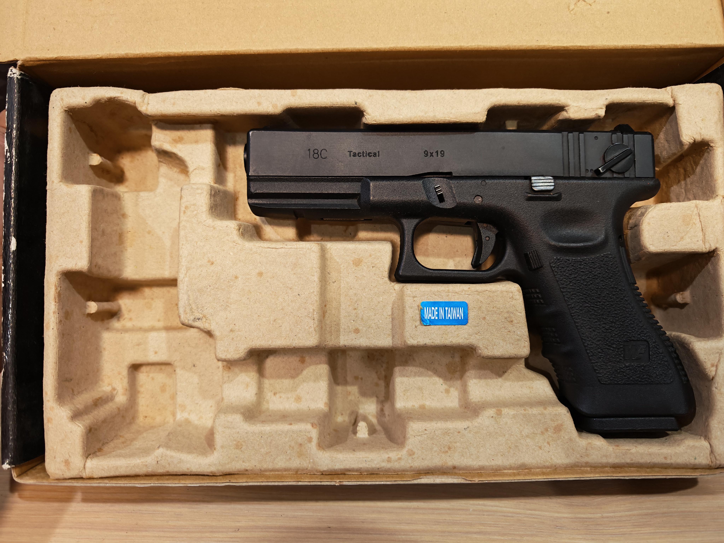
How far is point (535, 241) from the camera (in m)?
0.218
